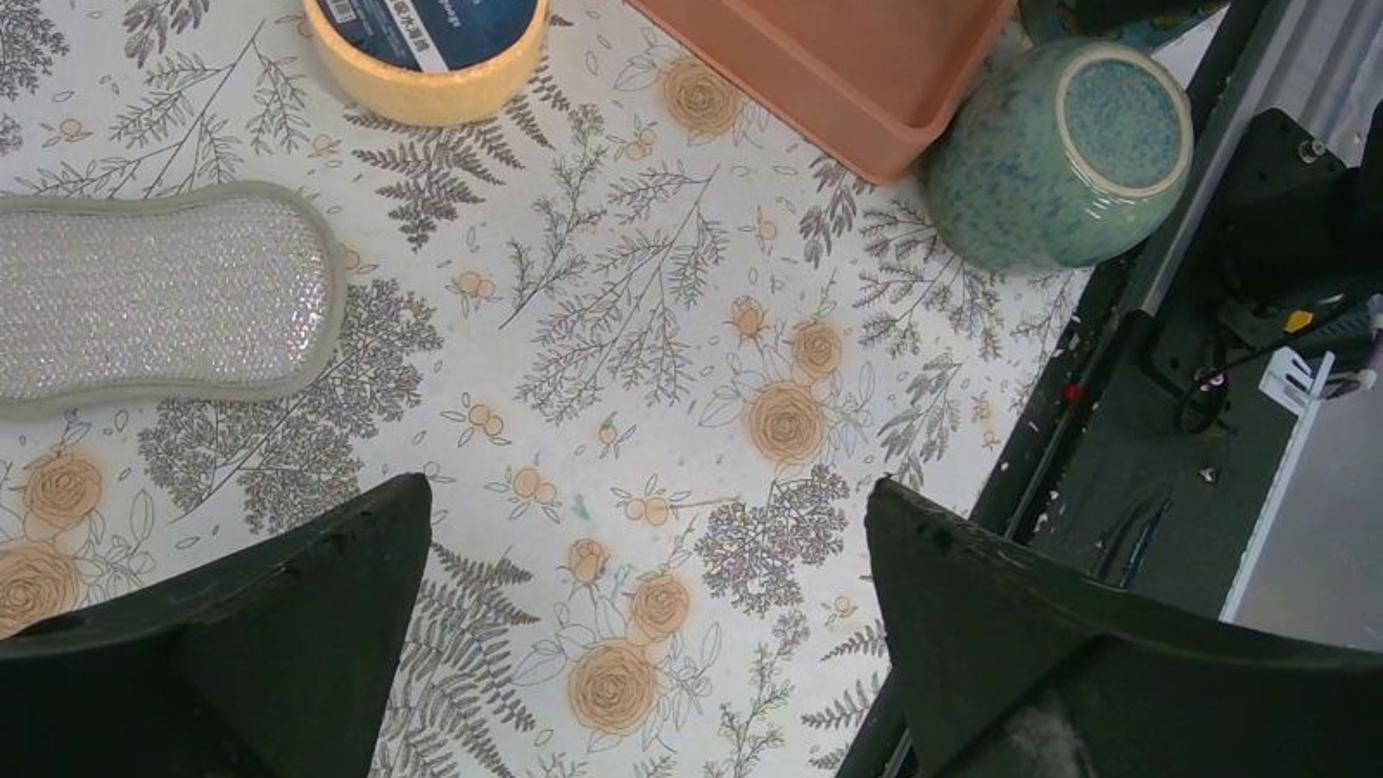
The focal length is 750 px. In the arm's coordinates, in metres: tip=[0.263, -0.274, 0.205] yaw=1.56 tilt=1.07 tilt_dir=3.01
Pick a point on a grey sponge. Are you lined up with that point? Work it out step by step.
Grey sponge: pixel (133, 296)
Going straight down, the gripper lands at: (555, 517)
Gap right in the image ~ -0.172 m
Gap up in the image ~ 0.084 m
Image right, in the arm's axes = (cos(yaw), sin(yaw)) = (cos(1.56), sin(1.56)) = (0.011, 1.000)
Image up, in the arm's axes = (-sin(yaw), cos(yaw)) = (-1.000, 0.011)
Move = gap right * image right + gap up * image up = -0.172 * (0.011, 1.000) + 0.084 * (-1.000, 0.011) = (-0.086, -0.171) m
New position = tip + move = (0.263, -0.274) + (-0.086, -0.171) = (0.177, -0.445) m
Distance to move = sqrt((-0.086)**2 + (-0.171)**2) = 0.191 m
Lined up (within 0.02 m)? 0.191 >= 0.02, so no
